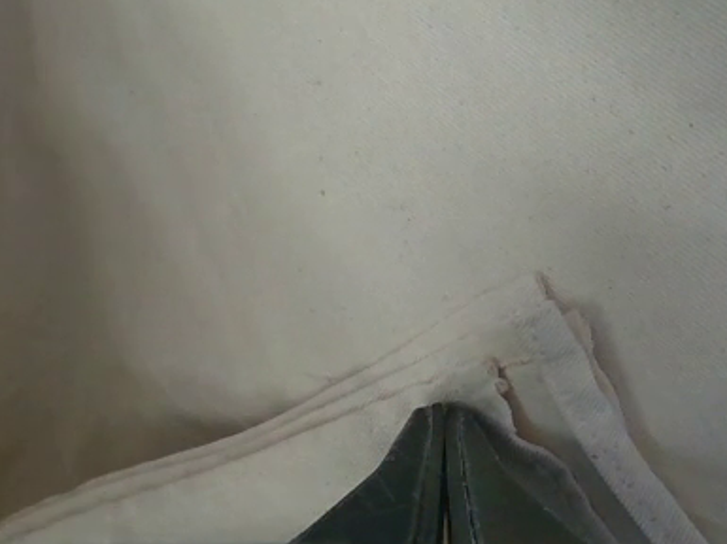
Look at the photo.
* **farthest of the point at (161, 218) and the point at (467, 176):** the point at (161, 218)
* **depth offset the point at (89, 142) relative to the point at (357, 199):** 4.9 cm
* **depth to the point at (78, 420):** 21.9 cm
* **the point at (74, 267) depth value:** 21.2 cm
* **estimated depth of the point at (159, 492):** 19.1 cm
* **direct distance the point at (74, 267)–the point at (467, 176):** 12.4 cm
